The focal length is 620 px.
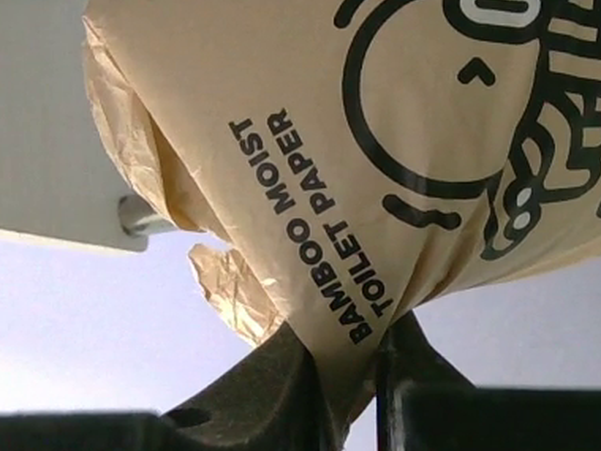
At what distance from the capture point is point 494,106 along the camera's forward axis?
0.325 feet

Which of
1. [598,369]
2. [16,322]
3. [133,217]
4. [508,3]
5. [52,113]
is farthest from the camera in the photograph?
[16,322]

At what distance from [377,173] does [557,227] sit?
0.040 meters

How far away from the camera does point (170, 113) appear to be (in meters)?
0.103

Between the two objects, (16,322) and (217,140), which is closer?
(217,140)

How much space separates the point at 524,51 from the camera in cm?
9.9

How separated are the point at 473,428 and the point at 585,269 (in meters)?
0.639

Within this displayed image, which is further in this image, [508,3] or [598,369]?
[598,369]

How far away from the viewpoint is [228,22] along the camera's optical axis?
0.333 feet

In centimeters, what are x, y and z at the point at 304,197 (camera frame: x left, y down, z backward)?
(-0.1, -0.5, -10.0)

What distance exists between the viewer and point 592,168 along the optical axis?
109 millimetres

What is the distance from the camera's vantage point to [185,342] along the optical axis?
703 millimetres

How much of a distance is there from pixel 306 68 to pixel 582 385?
1.950 ft

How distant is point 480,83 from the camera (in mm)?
98

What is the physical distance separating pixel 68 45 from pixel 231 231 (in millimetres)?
268

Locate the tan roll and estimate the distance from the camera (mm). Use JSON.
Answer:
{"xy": [457, 90], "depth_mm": 98}

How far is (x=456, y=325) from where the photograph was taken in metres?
0.641

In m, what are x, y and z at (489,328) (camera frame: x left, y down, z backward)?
(-0.197, 0.107, -0.629)
